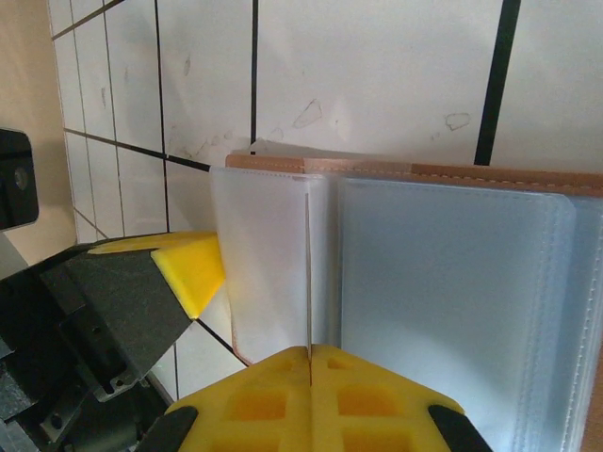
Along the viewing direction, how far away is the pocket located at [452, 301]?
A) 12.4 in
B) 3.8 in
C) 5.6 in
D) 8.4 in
B
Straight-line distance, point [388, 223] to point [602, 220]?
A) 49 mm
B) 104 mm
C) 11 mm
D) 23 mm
A
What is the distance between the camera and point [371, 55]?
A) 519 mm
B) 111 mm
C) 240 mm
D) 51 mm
B
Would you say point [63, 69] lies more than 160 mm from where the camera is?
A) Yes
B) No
A
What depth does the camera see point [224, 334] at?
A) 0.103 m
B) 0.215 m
B
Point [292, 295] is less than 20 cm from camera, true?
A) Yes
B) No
A
